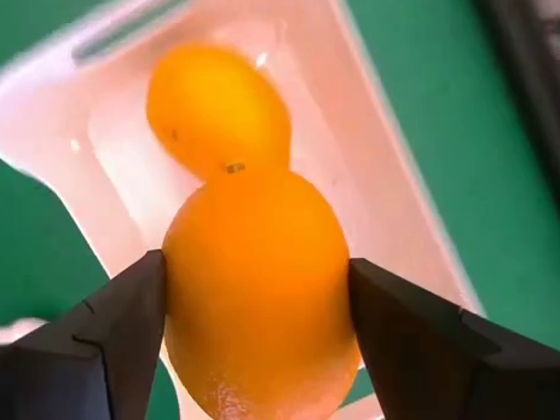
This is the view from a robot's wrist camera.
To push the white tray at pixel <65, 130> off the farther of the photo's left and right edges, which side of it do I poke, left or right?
left
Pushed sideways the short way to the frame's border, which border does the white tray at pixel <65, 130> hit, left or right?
left
